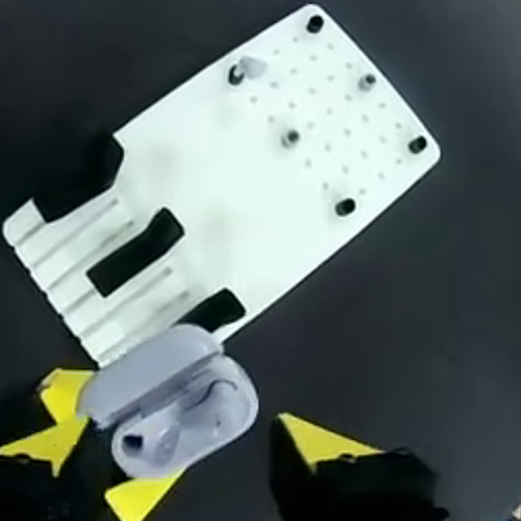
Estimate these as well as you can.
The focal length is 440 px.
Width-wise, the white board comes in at 15.9 centimetres.
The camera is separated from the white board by 29.3 centimetres.
